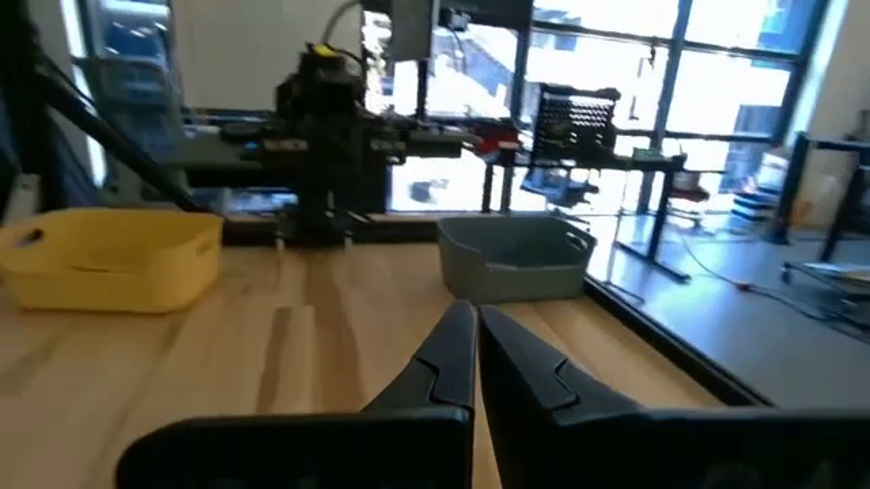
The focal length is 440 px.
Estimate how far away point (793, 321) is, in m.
2.516
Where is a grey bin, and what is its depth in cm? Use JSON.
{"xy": [496, 276], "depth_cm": 54.2}
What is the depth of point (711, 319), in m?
2.475
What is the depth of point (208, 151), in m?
1.097
